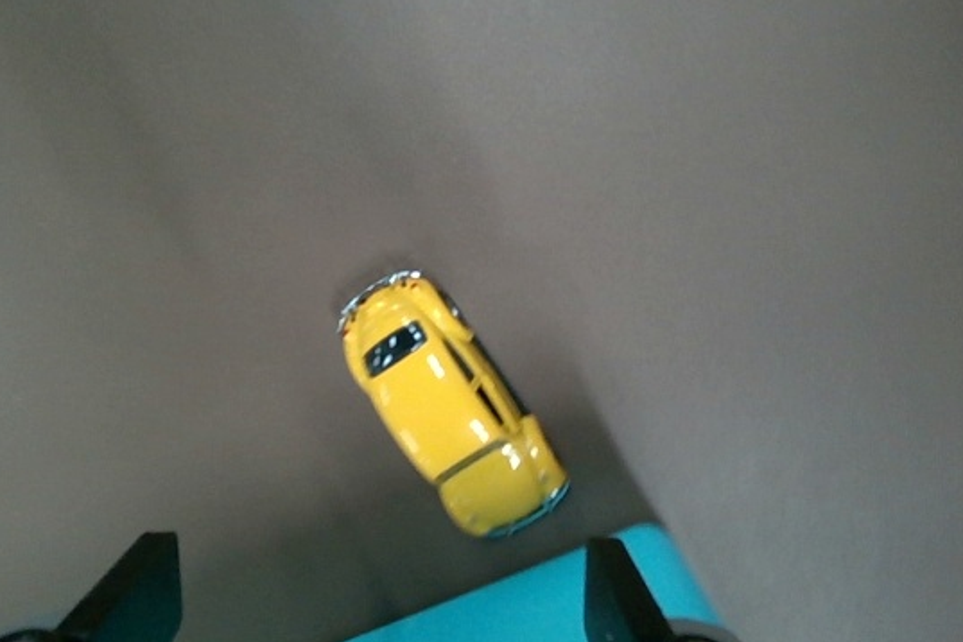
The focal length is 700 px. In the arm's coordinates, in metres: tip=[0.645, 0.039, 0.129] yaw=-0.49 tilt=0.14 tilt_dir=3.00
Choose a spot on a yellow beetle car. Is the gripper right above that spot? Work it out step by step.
Yellow beetle car: at (440, 395)
Where the gripper would land: (433, 426)
Error right in the picture ≈ 0.003 m
Error up in the picture ≈ 0.012 m
Picture right, in the arm's axes = (cos(yaw), sin(yaw)) = (cos(-0.49), sin(-0.49)) = (0.882, -0.471)
Picture up, in the arm's axes = (-sin(yaw), cos(yaw)) = (0.471, 0.882)
Move = error right × picture right + error up × picture up = 0.003 × (0.882, -0.471) + 0.012 × (0.471, 0.882) = (0.008, 0.009) m
Goal = tip + move = (0.645, 0.039) + (0.008, 0.009) = (0.653, 0.048) m
Length of the move = √(0.008² + 0.009²) = 0.012 m
Lined up (within 0.02 m)? 0.012 < 0.02, so yes
